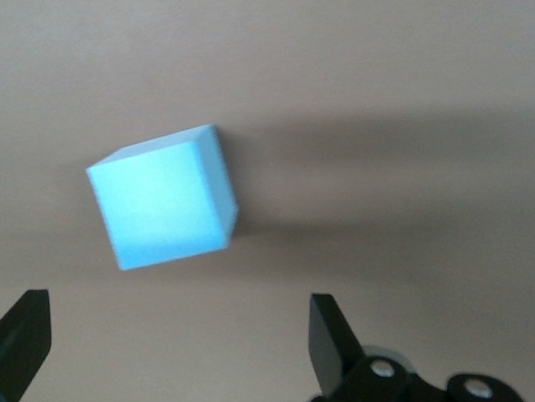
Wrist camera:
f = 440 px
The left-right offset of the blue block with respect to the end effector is 0.6 inches to the left.
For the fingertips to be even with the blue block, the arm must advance 2.6 inches.
